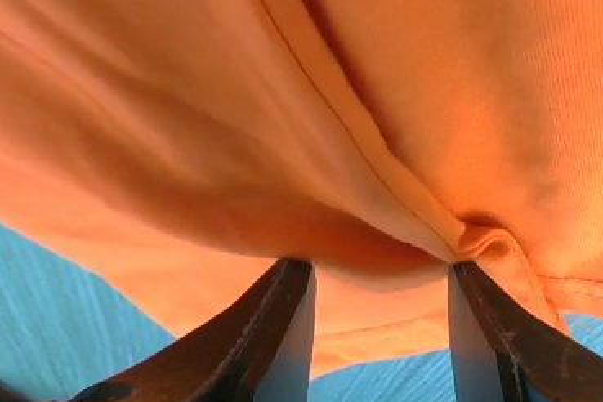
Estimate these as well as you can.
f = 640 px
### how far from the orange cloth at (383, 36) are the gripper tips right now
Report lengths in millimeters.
61 millimeters.

